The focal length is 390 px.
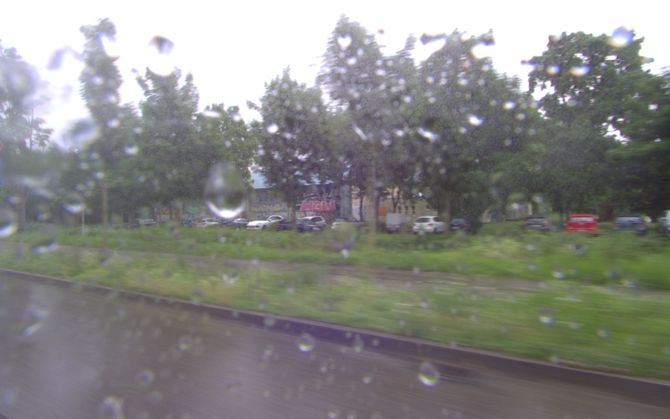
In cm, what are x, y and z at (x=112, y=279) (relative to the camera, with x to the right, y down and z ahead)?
(-493, 149, 853)

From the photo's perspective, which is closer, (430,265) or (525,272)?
(525,272)

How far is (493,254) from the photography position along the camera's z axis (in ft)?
35.3

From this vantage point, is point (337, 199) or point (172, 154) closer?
point (172, 154)

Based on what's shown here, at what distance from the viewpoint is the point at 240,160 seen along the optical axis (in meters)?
42.2

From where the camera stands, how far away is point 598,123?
36.1 m

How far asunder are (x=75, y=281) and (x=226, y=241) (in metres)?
7.23

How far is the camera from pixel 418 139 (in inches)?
673

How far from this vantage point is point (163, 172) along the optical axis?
1758 centimetres

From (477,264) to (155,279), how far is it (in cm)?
769

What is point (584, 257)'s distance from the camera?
994 cm

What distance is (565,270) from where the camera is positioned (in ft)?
29.1

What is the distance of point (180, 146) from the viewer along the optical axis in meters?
16.7

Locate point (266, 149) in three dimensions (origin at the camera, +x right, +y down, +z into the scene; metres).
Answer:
(-4.06, -3.41, 22.91)

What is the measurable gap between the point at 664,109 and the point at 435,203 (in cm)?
2113

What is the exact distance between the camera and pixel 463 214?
34125mm

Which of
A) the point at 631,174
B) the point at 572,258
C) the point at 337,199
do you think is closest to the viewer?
the point at 572,258

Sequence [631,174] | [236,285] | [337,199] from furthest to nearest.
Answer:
1. [337,199]
2. [631,174]
3. [236,285]

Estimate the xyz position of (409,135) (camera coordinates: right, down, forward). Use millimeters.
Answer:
(2413, -2293, 12622)

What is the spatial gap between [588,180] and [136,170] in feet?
101

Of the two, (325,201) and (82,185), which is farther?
(325,201)

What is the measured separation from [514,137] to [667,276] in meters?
11.6

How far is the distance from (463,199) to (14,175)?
112ft
